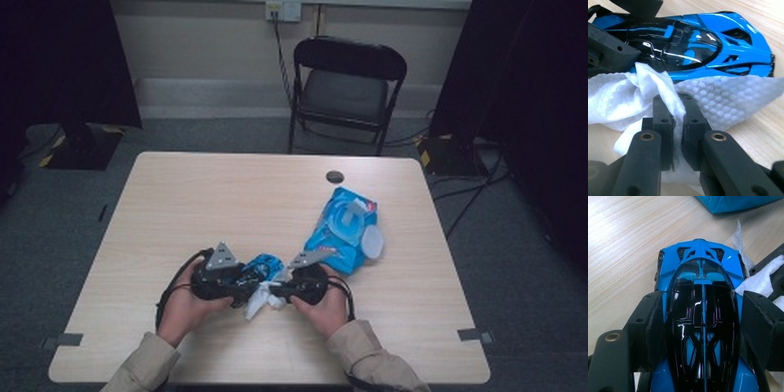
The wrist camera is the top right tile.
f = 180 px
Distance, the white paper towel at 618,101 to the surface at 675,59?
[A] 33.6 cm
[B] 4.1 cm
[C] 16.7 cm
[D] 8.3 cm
B
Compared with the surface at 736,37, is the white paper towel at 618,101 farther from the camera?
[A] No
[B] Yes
A
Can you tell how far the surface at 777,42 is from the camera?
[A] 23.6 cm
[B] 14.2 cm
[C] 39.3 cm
B
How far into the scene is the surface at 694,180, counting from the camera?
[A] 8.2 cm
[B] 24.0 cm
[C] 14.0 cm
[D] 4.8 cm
A
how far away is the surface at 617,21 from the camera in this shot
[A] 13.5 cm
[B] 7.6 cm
A
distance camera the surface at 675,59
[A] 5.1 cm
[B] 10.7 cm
B
